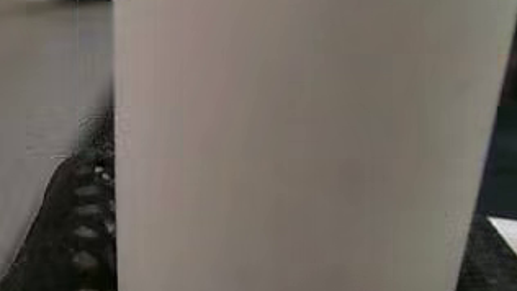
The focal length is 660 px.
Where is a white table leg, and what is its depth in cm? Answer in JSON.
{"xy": [331, 67], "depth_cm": 5.0}
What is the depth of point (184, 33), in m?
0.052
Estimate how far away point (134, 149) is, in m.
0.056
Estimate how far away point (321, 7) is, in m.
0.049
